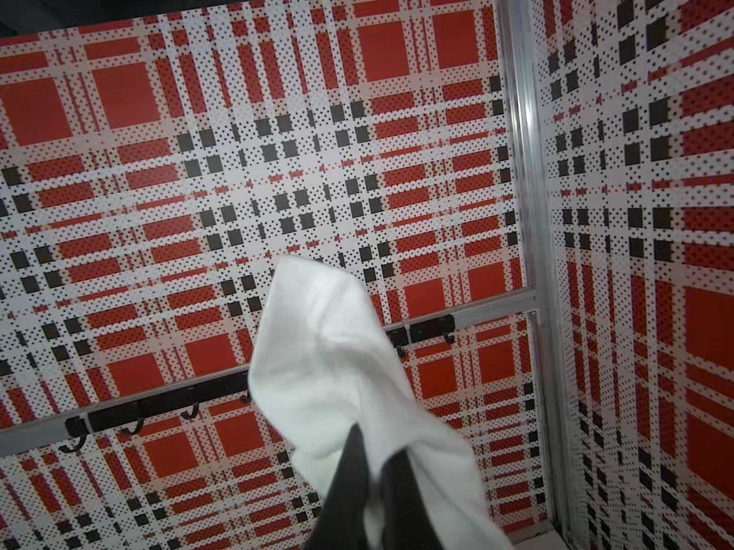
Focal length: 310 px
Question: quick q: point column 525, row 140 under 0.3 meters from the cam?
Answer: No

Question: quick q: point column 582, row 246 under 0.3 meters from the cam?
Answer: No

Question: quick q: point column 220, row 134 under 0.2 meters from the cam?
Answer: No

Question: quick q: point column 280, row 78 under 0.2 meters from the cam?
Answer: No

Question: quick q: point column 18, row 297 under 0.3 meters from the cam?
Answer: No

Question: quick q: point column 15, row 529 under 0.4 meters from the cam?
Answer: No

